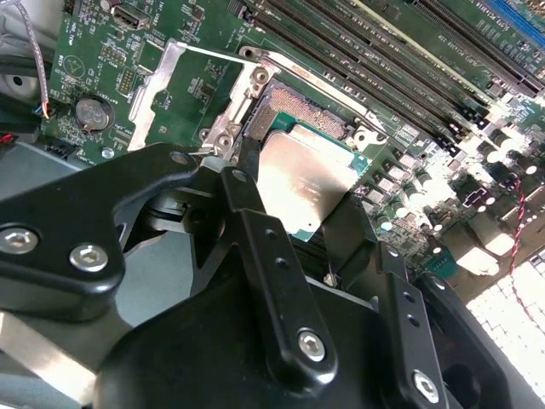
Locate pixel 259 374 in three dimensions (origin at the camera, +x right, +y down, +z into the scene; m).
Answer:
(-0.002, 0.030, 0.059)

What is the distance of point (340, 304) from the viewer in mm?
86

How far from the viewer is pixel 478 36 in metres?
0.17

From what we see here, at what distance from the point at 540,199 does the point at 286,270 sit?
0.22 meters

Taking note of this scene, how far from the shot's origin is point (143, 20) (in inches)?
6.80

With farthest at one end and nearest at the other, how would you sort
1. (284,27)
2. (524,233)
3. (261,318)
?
(524,233) > (284,27) > (261,318)

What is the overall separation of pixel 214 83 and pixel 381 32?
9.5 centimetres

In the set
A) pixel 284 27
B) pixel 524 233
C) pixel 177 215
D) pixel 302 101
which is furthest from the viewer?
pixel 524 233

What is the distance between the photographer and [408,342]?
0.08 metres

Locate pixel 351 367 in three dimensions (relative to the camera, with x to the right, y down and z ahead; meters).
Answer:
(0.017, 0.034, 0.070)

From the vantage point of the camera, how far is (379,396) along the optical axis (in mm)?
67

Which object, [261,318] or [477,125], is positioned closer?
[261,318]

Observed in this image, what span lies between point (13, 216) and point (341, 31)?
0.17 meters

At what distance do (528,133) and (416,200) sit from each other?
76mm

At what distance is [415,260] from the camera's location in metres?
0.26

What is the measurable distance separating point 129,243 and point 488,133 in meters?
0.19

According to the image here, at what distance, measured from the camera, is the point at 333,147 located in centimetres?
14.1

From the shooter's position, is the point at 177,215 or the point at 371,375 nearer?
the point at 371,375

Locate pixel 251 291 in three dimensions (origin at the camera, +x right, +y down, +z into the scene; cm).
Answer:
(-0.4, 1.9, 7.3)

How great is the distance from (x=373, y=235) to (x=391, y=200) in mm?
114

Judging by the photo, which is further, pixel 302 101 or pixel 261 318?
pixel 302 101

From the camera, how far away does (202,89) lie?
0.651 feet

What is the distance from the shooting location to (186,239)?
23.3 centimetres
